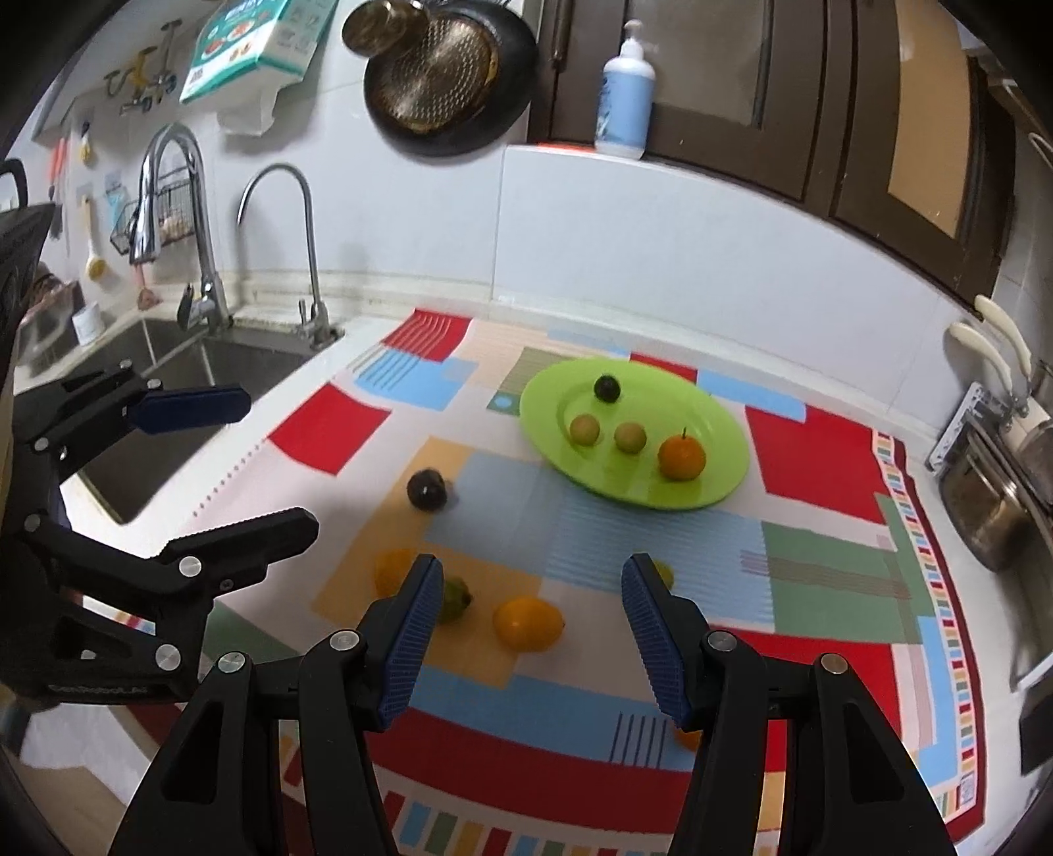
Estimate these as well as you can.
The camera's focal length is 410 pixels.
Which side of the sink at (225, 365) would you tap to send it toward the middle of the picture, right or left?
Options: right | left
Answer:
left
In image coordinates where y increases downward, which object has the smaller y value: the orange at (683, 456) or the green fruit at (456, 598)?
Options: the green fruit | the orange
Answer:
the orange
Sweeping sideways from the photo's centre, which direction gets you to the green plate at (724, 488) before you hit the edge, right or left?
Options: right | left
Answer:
right
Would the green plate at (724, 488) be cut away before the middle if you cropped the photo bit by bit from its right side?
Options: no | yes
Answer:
yes
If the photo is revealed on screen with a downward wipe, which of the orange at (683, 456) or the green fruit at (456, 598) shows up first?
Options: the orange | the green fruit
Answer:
the orange
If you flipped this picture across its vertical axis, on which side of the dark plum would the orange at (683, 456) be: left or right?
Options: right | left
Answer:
left
